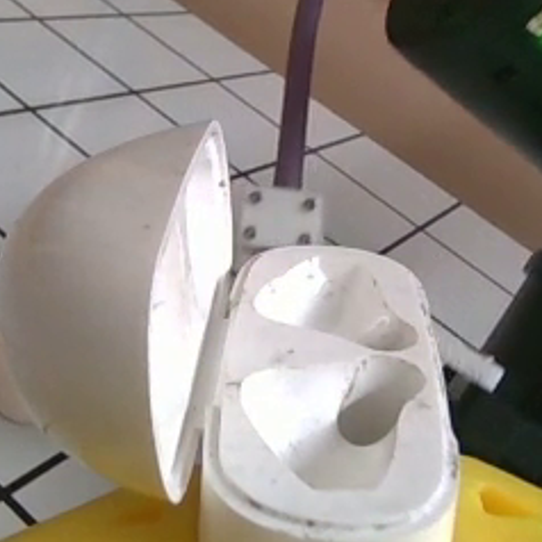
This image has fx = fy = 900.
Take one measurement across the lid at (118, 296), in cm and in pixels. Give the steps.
Physical span ≈ 2.1 cm
Edge pixels: (0, 272), (225, 319)
Span in the image = sqrt((225 - 0)^2 + (319 - 272)^2) = 230 px
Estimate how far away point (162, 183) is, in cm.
7.7
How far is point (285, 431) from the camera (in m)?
0.07
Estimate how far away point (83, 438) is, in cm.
7.0
